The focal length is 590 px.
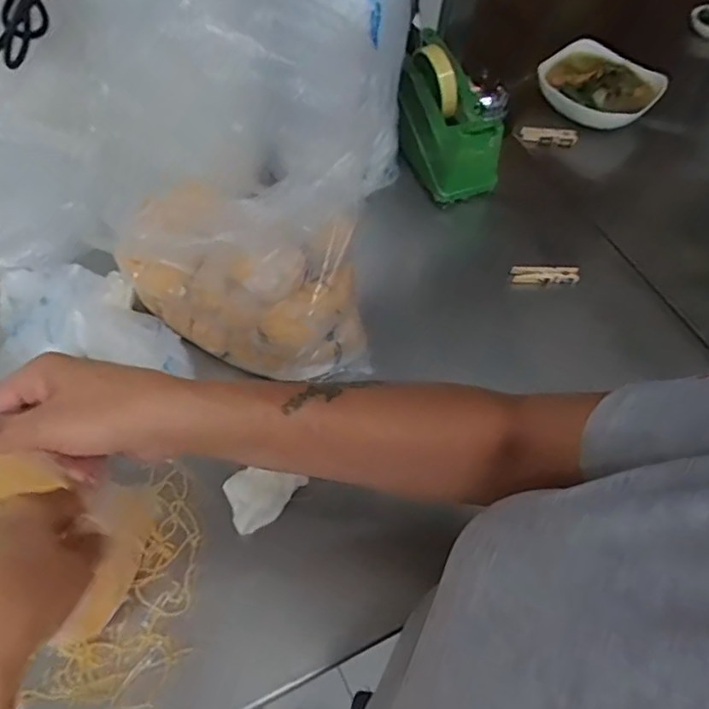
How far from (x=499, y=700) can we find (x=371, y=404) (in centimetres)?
17.3

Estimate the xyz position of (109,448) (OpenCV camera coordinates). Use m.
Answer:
(-0.134, 0.052, 0.322)

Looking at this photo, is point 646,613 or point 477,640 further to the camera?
point 477,640

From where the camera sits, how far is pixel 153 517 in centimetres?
48.3

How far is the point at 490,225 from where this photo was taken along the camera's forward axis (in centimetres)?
72.3

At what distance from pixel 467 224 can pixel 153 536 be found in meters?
0.491

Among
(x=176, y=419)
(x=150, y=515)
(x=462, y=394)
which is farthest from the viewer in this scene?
(x=150, y=515)

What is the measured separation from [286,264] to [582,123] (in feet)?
1.830

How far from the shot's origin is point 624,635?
211 mm

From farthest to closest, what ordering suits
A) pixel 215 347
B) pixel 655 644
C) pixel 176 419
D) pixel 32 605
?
pixel 215 347 → pixel 176 419 → pixel 32 605 → pixel 655 644

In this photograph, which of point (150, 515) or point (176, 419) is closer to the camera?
point (176, 419)

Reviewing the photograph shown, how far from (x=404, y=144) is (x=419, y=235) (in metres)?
0.108

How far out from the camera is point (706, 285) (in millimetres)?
974

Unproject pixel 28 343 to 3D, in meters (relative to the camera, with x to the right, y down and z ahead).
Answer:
(-0.288, -0.009, 0.520)

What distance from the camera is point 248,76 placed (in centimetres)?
50.6

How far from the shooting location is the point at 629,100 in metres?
0.818

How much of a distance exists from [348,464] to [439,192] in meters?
0.439

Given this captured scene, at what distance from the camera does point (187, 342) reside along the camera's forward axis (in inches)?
22.05

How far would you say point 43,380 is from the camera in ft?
1.053

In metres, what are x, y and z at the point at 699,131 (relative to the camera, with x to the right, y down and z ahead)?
(0.501, -0.324, 0.855)

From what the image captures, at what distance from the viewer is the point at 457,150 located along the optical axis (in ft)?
2.152

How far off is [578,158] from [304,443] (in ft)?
2.201

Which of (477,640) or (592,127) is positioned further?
(592,127)
